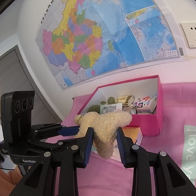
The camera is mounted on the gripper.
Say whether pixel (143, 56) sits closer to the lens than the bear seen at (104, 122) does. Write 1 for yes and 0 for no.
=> 0
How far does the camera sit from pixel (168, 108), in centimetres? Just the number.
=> 23.8
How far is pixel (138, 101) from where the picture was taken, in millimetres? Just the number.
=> 270
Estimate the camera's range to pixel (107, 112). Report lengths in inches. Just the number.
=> 12.0
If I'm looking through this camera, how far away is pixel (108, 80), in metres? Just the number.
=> 0.448
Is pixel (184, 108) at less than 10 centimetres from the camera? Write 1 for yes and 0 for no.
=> 0
